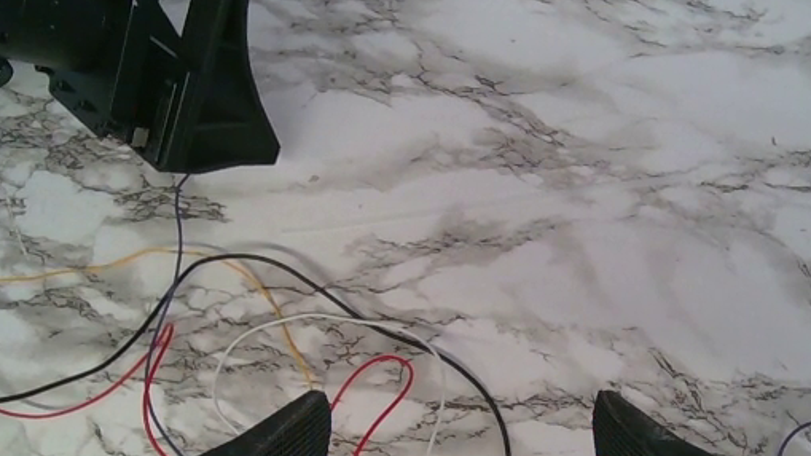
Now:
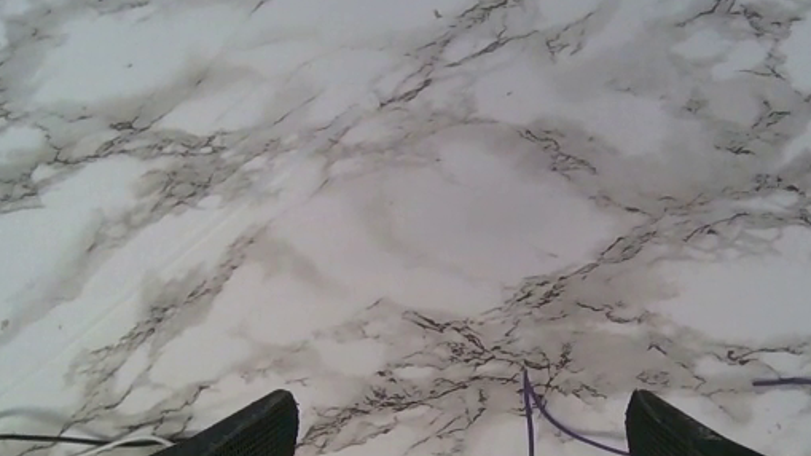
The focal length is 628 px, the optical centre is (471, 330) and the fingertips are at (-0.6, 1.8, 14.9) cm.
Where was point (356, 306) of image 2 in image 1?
[614, 322]
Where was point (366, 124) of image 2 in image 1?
[683, 191]
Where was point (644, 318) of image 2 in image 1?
out of view
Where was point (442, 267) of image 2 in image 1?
[695, 329]
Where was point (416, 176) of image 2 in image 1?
[705, 250]
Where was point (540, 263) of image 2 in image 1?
[772, 368]
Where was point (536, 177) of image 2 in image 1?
[796, 302]
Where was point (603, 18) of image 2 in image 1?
out of view
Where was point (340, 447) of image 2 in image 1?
[552, 422]
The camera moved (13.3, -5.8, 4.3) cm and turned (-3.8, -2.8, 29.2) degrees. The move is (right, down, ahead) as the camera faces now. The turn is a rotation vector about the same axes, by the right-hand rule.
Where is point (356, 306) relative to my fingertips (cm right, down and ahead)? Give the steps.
Same point in image 1: (614, 322)
Lens distortion: small
With the camera's turn undone = (614, 322) rotated by (3.8, 2.8, -29.2) degrees = (613, 204)
Parallax in x = 613 − 356 = 257 px
Pixels from centre = 613 − 471 = 142 px
Depth = (focal length × move right − pixels from centre × move ahead) ÷ parallax = (628 × 13.3 − 142 × 4.3) ÷ 257 = (8352.4 − 610.6) ÷ 257 = 7741.8 ÷ 257 = 30.1 cm
Right of the camera = (x − centre x) × depth ÷ focal length = (356 − 471) × 30.1 ÷ 628 = -5.5 cm
Down from the camera = (y − centre y) × depth ÷ focal length = (306 − 330) × 30.1 ÷ 628 = -1.2 cm
From the fingertips = (right, down, depth) − fingertips = (-5.5, -1.2, 30.1) − (-0.6, 1.8, 14.9) = (-4.9, -3.0, 15.2) cm
Between the fingers? no
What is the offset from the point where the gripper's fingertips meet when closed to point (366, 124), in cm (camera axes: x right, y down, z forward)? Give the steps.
Same point in image 1: (683, 191)
Lens distortion: small
With the camera's turn undone = (683, 191) rotated by (3.8, 2.8, -29.2) degrees = (612, 48)
Parallax in x = 612 − 366 = 246 px
Pixels from centre = 612 − 471 = 141 px
Depth = (focal length × move right − pixels from centre × move ahead) ÷ parallax = (628 × 13.3 − 141 × 4.3) ÷ 246 = (8352.4 − 606.3) ÷ 246 = 7746.1 ÷ 246 = 31.5 cm
Right of the camera = (x − centre x) × depth ÷ focal length = (366 − 471) × 31.5 ÷ 628 = -5.3 cm
Down from the camera = (y − centre y) × depth ÷ focal length = (124 − 330) × 31.5 ÷ 628 = -10.3 cm
From the fingertips = (right, down, depth) − fingertips = (-5.3, -10.3, 31.5) − (-0.6, 1.8, 14.9) = (-4.7, -12.1, 16.6) cm
Between the fingers? no
